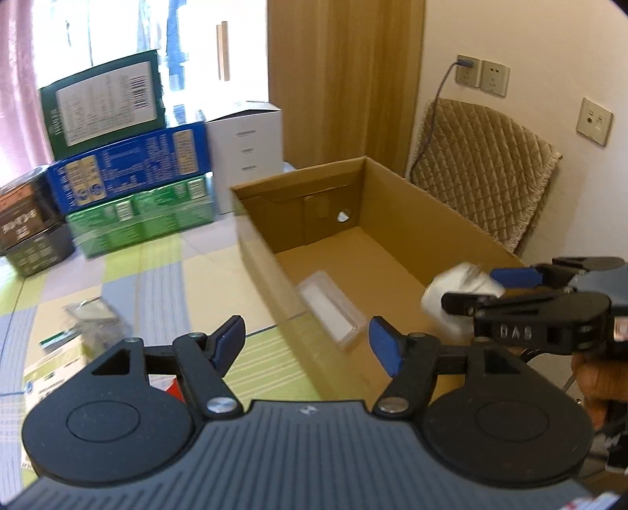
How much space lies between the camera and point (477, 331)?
0.146 meters

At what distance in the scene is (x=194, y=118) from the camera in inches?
15.87

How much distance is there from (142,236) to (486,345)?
1.626 feet

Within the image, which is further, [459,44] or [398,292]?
[459,44]

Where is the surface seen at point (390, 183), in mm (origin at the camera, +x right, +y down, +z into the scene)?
(111, -90, 379)

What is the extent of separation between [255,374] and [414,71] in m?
0.878

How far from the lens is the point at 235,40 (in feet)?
2.179

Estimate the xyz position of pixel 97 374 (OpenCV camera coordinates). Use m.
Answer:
(-0.062, 0.037, 0.065)

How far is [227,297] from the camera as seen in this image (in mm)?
369

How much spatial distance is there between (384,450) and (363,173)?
40.7 cm

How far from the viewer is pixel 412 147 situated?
0.862 metres

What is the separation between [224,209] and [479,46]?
2.424 feet

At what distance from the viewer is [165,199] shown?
1.385 ft

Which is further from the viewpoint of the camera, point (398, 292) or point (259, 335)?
point (398, 292)

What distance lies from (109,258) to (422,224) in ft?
1.602

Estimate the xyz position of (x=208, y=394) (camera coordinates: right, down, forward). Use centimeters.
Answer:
(-2.5, 3.6, 6.4)

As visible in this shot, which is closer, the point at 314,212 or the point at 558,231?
the point at 314,212

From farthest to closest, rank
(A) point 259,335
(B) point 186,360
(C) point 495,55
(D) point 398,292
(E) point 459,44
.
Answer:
1. (E) point 459,44
2. (C) point 495,55
3. (D) point 398,292
4. (A) point 259,335
5. (B) point 186,360

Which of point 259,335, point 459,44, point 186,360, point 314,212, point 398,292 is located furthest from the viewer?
point 459,44

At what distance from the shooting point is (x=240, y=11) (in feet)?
1.873

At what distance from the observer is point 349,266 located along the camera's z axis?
0.412 metres

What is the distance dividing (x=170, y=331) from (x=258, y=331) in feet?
0.366

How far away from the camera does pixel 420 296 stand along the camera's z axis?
36.8 cm
